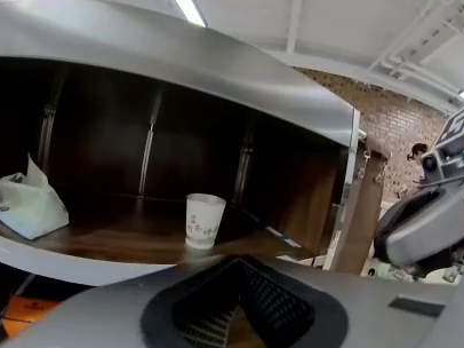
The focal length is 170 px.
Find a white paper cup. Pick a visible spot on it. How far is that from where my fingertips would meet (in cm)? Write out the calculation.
Where the fingertips would meet: at (239, 251), depth ≈ 11.0 cm
White paper cup: at (204, 221), depth ≈ 27.9 cm
Forward = object depth - fingertip depth = 27.9 - 11.0 = 16.9 cm
Right of the fingertips ≈ -4.7 cm
Down from the fingertips ≈ 2.9 cm
Distance = √(forward² + right² + down²) = √(16.9² + (-4.7)² + 2.9²) = 17.8 cm
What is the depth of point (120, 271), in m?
0.185
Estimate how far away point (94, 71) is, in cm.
13.5
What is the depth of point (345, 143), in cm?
26.6
